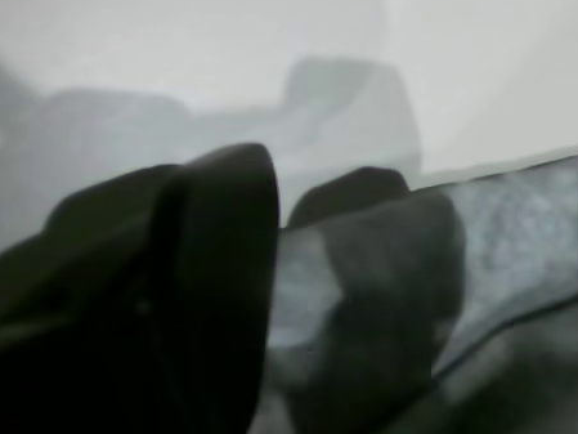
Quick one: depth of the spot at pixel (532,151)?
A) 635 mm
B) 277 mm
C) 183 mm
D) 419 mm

C

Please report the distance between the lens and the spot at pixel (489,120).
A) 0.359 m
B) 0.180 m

B

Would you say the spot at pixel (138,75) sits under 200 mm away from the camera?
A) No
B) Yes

B

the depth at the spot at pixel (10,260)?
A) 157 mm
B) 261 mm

A

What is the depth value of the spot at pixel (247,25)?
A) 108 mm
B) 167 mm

B

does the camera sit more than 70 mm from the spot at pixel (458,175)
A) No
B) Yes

B

